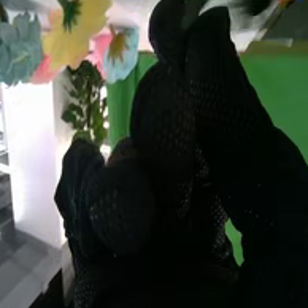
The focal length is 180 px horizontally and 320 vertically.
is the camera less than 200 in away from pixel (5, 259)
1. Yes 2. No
1. Yes
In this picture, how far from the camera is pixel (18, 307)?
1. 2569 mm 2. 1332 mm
1. 2569 mm
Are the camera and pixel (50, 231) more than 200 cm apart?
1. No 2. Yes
2. Yes
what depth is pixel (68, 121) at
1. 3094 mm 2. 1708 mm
1. 3094 mm
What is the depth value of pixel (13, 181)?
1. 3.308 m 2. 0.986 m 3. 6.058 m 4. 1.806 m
1. 3.308 m
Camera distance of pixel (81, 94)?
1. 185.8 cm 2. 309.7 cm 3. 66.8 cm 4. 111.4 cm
2. 309.7 cm
